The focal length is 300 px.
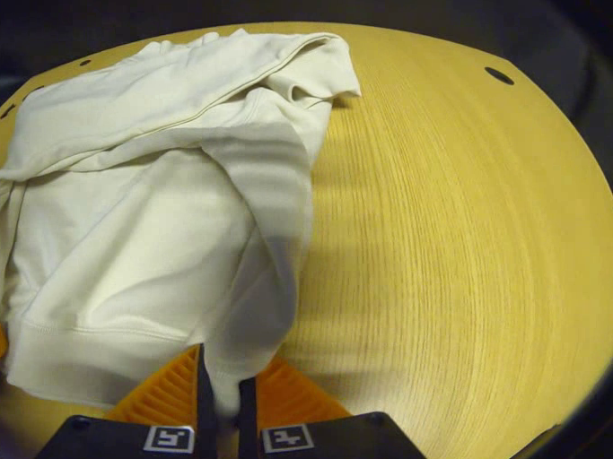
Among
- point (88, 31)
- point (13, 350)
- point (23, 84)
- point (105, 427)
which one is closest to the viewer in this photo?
point (105, 427)

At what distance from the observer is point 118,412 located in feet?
0.210

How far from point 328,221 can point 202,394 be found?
13.9 centimetres

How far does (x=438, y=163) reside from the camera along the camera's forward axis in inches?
8.75

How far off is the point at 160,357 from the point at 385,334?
0.427ft

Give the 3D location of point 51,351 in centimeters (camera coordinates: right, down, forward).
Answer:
(-15.2, 9.3, 11.3)

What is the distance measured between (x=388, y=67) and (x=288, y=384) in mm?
381

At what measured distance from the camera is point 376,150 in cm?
22.6

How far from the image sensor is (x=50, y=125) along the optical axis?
0.628 ft

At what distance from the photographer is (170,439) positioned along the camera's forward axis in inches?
2.11

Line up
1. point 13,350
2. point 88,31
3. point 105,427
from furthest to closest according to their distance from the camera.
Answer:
point 88,31, point 13,350, point 105,427

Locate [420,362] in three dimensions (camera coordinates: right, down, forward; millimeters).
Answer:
(75, 87, 147)

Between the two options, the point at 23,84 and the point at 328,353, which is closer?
the point at 328,353

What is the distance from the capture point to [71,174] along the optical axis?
7.84 inches

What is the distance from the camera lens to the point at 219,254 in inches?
6.53

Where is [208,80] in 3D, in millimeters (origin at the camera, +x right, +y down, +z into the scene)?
(-84, -167, 236)

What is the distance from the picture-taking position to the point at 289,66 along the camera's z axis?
22.4 cm

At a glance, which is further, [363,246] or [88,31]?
[88,31]

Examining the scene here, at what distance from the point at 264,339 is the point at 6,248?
0.782ft

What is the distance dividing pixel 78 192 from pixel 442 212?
29.7cm

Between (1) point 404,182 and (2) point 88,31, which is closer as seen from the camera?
(1) point 404,182

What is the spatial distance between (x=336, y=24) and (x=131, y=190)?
1.561ft

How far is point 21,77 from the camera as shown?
33.9 cm
